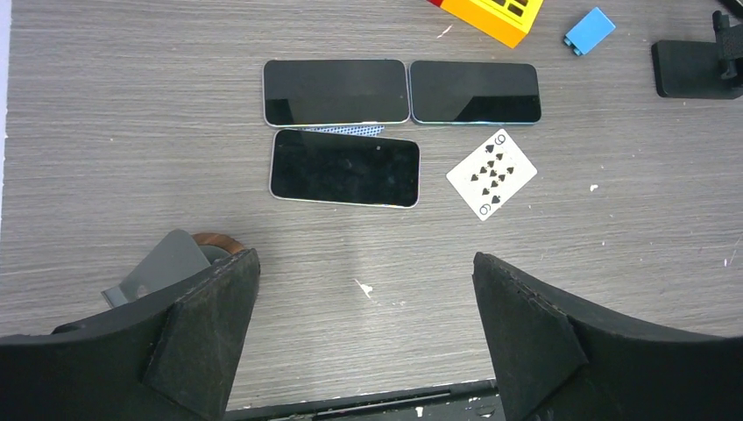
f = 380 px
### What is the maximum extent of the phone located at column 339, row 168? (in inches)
Probably 5.7 in.

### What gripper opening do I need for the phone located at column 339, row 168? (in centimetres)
6.8 cm, roughly.

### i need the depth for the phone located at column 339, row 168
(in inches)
Somewhere near 14.8 in.

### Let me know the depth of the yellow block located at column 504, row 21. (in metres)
The yellow block located at column 504, row 21 sits about 0.400 m away.

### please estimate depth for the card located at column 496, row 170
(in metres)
It's roughly 0.407 m from the lens.

